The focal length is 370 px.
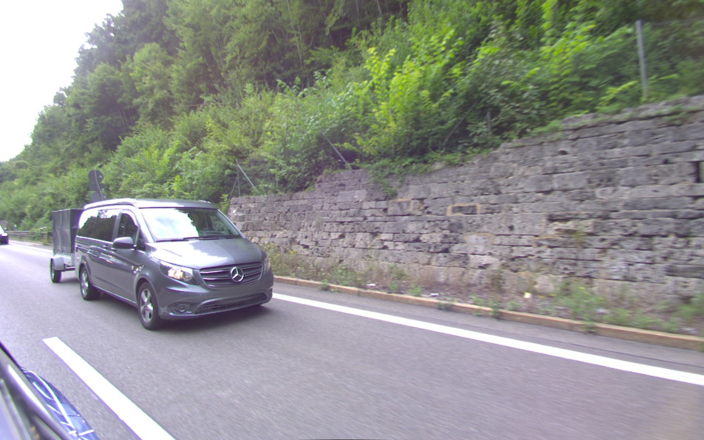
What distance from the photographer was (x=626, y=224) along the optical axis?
545 cm

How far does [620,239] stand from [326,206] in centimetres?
635

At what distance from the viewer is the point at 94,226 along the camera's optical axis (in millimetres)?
6967

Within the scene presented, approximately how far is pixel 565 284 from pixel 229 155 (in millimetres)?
12103

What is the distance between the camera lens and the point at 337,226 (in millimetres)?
9360

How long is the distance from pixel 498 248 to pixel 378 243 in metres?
2.68

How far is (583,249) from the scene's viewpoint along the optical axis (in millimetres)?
5741

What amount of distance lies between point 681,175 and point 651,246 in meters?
1.06

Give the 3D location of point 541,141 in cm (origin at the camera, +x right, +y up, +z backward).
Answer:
(348, 134, -653)

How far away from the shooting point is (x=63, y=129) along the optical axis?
56578 millimetres

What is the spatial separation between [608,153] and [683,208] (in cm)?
126

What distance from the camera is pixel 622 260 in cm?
534

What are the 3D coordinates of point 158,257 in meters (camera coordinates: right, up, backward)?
(-3.33, -0.68, -6.50)

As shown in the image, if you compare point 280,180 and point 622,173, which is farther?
point 280,180

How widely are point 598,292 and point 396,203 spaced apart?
4209 mm

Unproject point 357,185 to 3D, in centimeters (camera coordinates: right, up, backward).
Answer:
(27, 82, -924)

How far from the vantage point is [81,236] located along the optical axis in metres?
7.53

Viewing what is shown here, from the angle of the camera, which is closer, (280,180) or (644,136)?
(644,136)

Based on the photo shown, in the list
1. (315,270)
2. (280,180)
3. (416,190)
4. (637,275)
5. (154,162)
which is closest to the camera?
(637,275)

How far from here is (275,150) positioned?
12348 millimetres

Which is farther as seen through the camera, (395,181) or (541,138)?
(395,181)

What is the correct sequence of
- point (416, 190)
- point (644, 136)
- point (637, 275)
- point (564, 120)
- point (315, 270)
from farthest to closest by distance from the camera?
1. point (315, 270)
2. point (416, 190)
3. point (564, 120)
4. point (644, 136)
5. point (637, 275)

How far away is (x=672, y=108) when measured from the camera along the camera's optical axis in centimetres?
539
